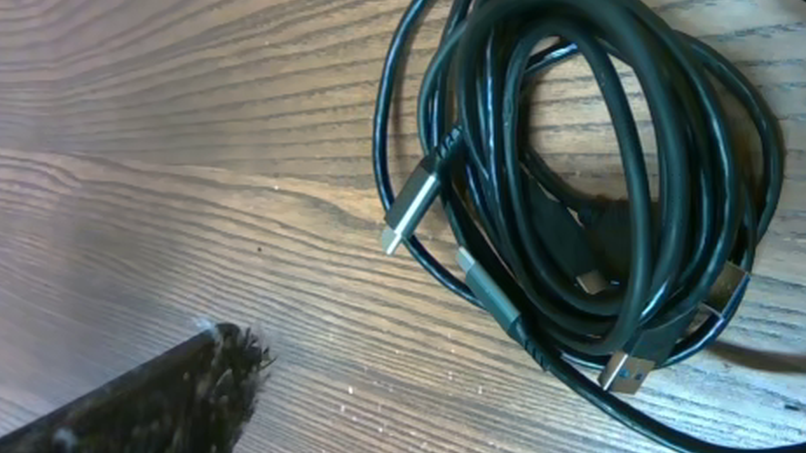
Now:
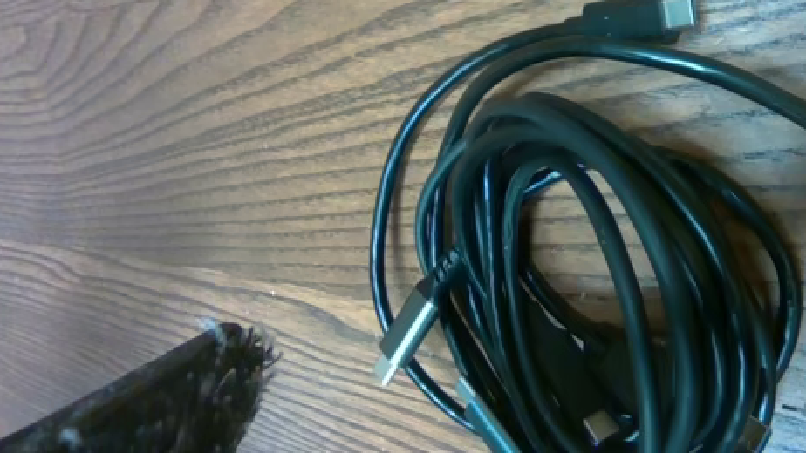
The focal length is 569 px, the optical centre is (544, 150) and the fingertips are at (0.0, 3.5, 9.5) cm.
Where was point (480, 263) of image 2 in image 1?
[481, 140]
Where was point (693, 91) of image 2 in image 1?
out of view
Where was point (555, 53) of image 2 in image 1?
out of view
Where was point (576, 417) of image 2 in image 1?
[570, 274]
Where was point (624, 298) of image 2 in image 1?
[624, 147]
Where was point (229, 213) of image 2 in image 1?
[231, 111]
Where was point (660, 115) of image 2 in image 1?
out of view
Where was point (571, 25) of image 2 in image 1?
out of view
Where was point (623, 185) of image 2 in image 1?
[630, 37]
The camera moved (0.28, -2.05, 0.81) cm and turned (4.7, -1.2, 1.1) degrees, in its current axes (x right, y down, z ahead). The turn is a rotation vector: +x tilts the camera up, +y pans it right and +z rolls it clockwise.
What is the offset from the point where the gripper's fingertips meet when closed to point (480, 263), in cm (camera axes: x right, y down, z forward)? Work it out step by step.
Match in image 1: (481, 140)
Lens distortion: small
Without the rotation = (481, 140) rotated by (-4.7, 1.2, -1.1) degrees = (493, 188)
Parallax in y = 188 - 263 = -75 px
Pixels from centre = 188 - 150 = 38 px
Depth = (focal length × move down - pixels from centre × move ahead) / parallax = (569 × (-2.05) - 38 × 0.81) / (-75) = (-1166.45 - 30.78) / (-75) = -1197.23 / (-75) = 16.0 cm
Right of the camera = (x - centre x) × depth / focal length = (480 - 544) × 16.0 / 569 = -1.8 cm
Down from the camera = (y - centre y) × depth / focal length = (263 - 150) × 16.0 / 569 = 3.2 cm
Offset = (right, down, depth) - fingertips = (-1.8, 3.2, 16.0) - (0.0, 3.5, 9.5) = (-1.8, -0.3, 6.5) cm
Between the fingers? no
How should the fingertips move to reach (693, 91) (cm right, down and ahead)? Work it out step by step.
Match in image 1: out of view, so can't triangulate
Depth by eye ≈ 14.4 cm
Right of the camera = (x - centre x) × depth / focal length = (693 - 544) × 14.4 / 569 = 3.8 cm
Down from the camera = (y - centre y) × depth / focal length = (91 - 150) × 14.4 / 569 = -1.5 cm
Offset = (right, down, depth) - fingertips = (3.8, -1.5, 14.4) - (0.0, 3.5, 9.5) = (3.8, -5.0, 4.9) cm
Between the fingers? no
